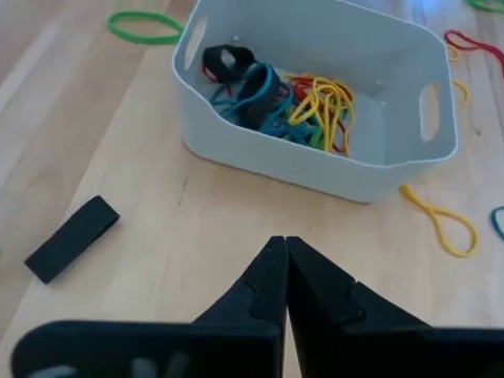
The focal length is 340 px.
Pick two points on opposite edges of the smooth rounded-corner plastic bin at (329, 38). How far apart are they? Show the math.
True size ~ 19.5 cm
Opposite edges: (175, 52), (456, 131)
Size in the image = sqrt((456 - 175)**2 + (131 - 52)**2) = 292 px
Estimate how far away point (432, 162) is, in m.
0.21
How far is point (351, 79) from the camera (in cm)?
32.7
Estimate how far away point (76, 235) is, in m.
0.22
